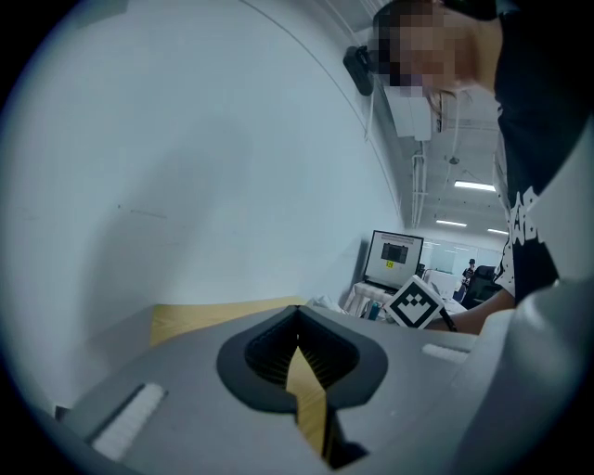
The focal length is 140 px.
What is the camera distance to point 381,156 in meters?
1.434

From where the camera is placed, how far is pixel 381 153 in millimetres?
1428

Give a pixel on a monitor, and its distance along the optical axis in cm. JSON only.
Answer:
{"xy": [395, 261], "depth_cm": 97.5}

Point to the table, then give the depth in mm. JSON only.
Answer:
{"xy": [187, 321], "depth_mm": 282}

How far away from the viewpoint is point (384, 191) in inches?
64.02

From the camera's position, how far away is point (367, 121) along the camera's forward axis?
102.2 centimetres

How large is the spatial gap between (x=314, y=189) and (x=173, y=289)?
70.2 cm

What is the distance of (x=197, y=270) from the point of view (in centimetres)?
37.0

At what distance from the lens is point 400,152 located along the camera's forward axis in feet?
7.053

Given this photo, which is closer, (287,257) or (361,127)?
(287,257)

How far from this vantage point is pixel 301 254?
26.89 inches

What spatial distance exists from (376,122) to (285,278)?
6.532ft

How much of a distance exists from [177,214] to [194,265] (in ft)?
0.517

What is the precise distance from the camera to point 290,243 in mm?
621

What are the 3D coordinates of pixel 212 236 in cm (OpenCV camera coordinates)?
(-26.0, -0.1, 39.2)

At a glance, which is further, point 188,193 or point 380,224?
point 380,224

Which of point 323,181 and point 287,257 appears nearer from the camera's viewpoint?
point 287,257

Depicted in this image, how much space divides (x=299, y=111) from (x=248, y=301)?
2.882 feet

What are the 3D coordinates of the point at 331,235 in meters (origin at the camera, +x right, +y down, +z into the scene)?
(0.219, -0.009, 0.850)
